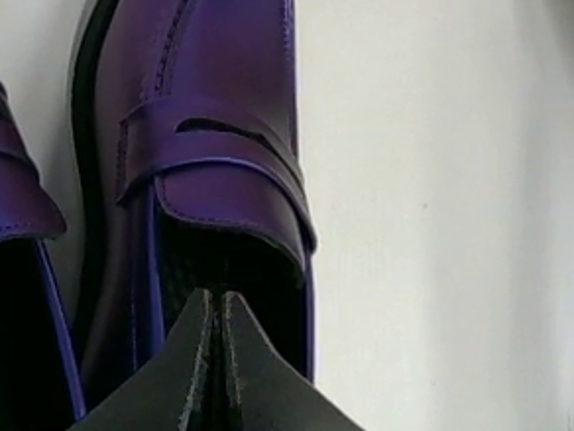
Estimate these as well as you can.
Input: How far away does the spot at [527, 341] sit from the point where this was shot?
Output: 52.0 centimetres
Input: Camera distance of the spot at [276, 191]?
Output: 26.7 centimetres
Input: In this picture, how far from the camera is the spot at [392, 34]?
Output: 44.4 centimetres
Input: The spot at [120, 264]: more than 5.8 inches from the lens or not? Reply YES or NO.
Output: YES
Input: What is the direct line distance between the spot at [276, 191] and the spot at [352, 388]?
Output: 17.7 centimetres
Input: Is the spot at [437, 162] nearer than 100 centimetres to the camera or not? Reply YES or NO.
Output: YES
